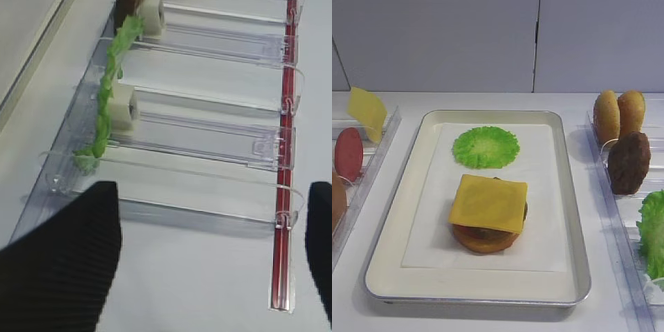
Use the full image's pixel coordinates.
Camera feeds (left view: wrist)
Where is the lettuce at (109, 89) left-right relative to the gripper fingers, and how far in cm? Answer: 6.1 cm left to line up with the lettuce at (109, 89).
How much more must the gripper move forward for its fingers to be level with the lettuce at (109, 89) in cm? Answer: Roughly 12.4 cm ahead of the tips.
